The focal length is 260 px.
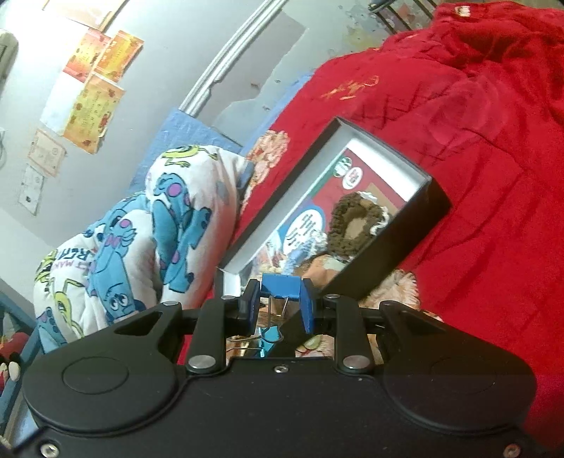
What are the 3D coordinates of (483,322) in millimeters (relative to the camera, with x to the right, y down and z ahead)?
(117, 59, 110)

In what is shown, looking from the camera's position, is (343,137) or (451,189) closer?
(451,189)

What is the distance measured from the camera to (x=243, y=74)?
113.8 cm

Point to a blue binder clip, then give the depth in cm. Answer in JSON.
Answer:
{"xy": [280, 284], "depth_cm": 13.0}

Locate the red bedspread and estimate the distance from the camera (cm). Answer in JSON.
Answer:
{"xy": [476, 148], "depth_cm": 16.3}

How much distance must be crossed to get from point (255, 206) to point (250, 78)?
895 millimetres

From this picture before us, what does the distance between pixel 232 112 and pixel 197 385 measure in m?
1.306

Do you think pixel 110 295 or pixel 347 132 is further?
pixel 110 295

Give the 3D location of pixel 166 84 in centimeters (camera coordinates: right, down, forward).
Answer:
(-55.9, -67.4, 107.8)

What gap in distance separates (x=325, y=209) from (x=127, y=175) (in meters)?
1.247

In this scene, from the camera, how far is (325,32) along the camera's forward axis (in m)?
1.112

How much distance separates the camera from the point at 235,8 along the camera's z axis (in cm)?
98.8

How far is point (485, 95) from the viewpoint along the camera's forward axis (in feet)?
0.540

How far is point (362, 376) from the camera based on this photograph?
50 mm

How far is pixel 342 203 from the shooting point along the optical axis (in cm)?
26.5

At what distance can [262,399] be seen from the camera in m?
0.044

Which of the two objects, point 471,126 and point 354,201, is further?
point 354,201

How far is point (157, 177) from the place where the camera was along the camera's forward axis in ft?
1.949

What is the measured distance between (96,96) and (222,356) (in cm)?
149.1
